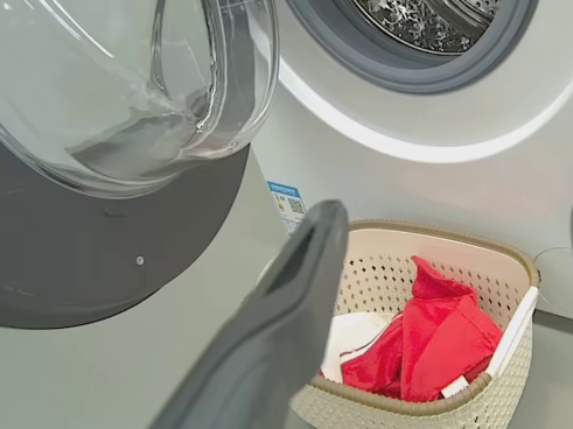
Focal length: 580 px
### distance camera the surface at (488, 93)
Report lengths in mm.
539mm

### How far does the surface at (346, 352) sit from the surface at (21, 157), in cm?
38.1cm

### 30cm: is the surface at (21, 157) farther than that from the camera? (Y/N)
Y

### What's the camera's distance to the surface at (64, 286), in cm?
42.4cm

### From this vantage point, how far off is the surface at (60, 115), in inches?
16.2in

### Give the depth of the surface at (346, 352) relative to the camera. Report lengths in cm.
64.5cm

